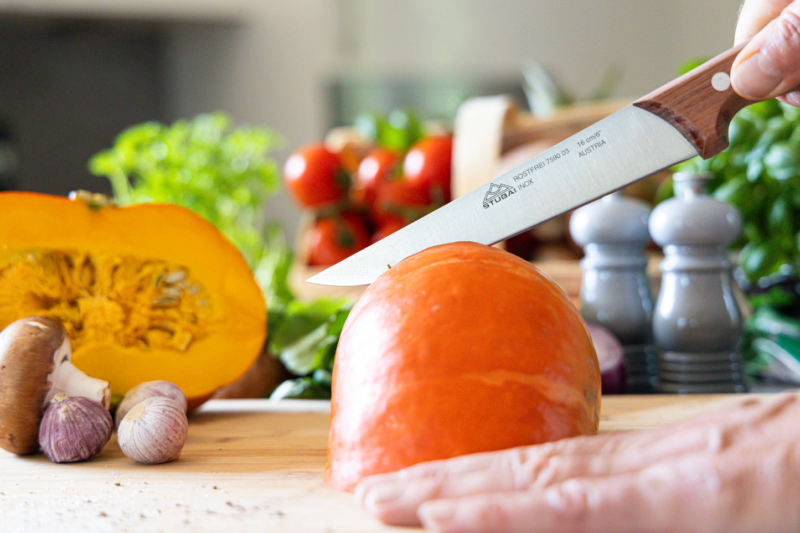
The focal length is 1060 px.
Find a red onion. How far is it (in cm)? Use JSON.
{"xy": [609, 359], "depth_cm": 59.2}
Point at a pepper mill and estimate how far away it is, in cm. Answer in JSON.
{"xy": [697, 292], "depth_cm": 59.6}
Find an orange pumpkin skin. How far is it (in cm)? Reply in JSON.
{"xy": [457, 365], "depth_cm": 43.2}
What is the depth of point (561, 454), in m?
0.413
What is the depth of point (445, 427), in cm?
42.8
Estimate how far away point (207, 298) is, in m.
0.562
